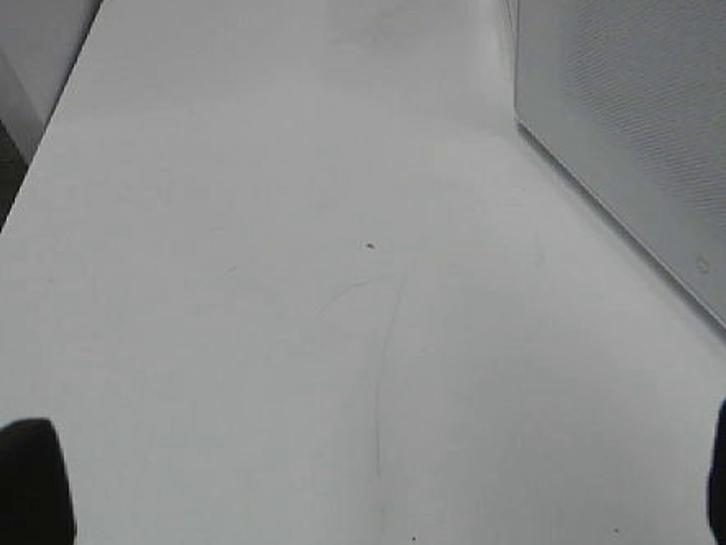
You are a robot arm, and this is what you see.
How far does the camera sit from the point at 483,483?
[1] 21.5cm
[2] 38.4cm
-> 2
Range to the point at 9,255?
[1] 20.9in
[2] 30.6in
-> 1
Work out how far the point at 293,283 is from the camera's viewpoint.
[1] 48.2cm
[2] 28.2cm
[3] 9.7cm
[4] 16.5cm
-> 1
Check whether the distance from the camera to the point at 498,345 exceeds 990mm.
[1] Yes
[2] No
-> 2
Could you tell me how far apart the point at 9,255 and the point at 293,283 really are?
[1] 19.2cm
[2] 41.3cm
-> 1
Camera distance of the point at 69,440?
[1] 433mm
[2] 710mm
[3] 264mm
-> 1
